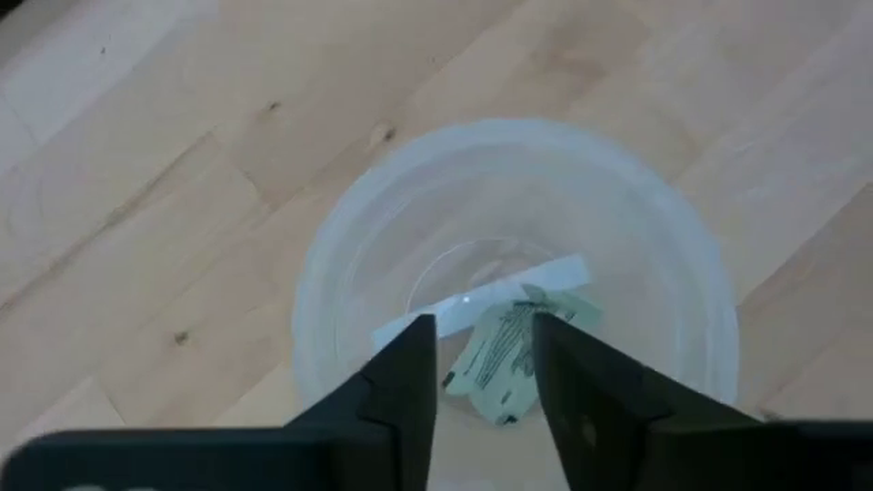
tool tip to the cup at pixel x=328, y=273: 4 cm
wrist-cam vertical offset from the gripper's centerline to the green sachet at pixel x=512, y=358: down: 3 cm
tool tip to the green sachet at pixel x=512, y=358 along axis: 3 cm
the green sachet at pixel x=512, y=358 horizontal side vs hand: right
